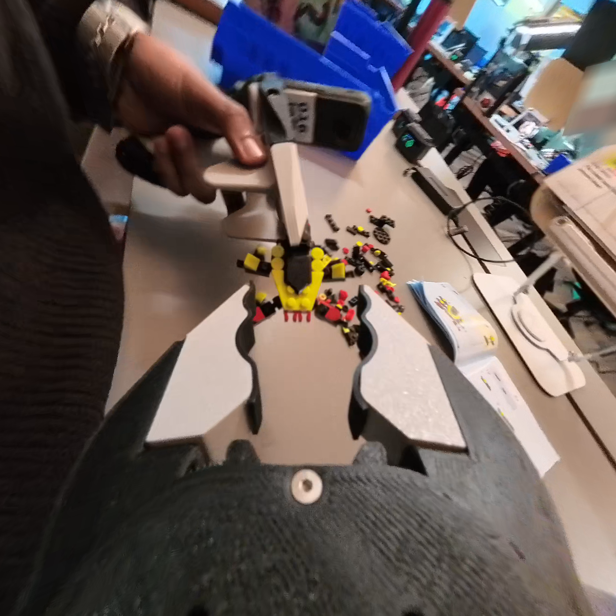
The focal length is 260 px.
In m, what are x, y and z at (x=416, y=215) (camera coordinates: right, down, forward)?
(0.211, -0.180, 0.503)

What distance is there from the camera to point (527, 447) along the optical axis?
299 mm

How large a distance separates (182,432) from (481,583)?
63mm

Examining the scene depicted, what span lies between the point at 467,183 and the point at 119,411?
2909 mm

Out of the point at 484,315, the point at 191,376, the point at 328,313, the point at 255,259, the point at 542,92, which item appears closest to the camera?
the point at 191,376

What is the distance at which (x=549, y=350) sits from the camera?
1.444ft

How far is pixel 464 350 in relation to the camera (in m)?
0.324

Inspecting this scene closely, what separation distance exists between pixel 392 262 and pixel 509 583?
0.372 metres

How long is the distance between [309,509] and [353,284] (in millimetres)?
285

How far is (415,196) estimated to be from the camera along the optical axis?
1.796ft

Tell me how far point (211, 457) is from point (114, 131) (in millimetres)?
327

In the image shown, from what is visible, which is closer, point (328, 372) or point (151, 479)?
point (151, 479)

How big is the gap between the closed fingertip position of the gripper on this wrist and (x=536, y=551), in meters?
0.128

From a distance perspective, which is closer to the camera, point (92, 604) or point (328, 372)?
point (92, 604)

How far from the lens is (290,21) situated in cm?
40.7

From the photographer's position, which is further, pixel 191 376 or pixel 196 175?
pixel 196 175

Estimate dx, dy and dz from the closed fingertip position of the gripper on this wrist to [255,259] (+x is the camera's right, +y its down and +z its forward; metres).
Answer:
(-0.034, -0.016, 0.011)

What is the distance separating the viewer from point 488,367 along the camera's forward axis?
1.135 ft

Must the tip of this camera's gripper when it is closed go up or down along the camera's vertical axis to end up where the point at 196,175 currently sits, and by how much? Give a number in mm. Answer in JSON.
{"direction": "up", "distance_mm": 83}

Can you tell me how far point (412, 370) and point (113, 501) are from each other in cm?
7.9

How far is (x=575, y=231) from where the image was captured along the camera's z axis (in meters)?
0.335

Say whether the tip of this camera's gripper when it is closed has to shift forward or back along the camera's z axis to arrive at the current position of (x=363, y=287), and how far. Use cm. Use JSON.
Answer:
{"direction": "back", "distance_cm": 2.7}

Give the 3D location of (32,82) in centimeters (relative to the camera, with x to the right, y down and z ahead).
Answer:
(-14.6, -11.9, 13.7)

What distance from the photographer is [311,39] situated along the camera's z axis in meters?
0.423

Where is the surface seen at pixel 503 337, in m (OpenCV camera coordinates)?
(0.311, 0.047, 0.412)

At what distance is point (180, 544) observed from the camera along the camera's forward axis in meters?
0.043

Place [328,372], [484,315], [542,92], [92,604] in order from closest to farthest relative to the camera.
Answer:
[92,604]
[328,372]
[484,315]
[542,92]
